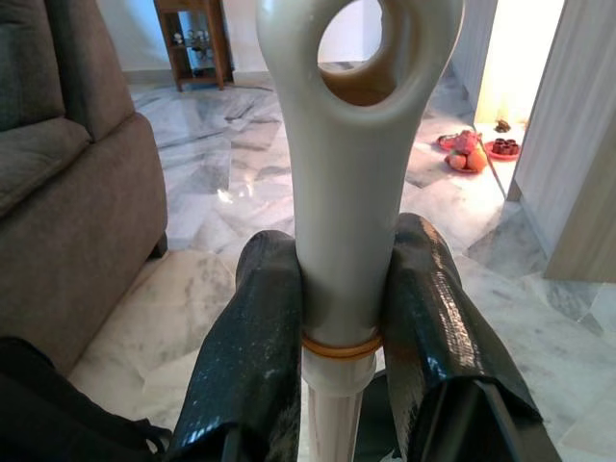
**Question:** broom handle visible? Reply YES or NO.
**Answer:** YES.

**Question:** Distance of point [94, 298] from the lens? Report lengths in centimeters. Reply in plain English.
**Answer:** Estimated at 90.1 cm.

